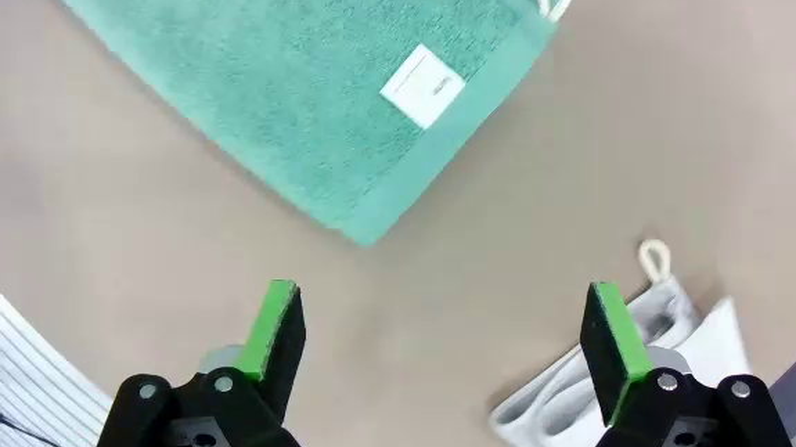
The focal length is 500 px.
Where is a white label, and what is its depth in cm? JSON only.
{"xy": [422, 87], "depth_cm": 25.6}
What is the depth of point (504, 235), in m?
0.29
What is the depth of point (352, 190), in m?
0.26
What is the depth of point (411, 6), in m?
0.24
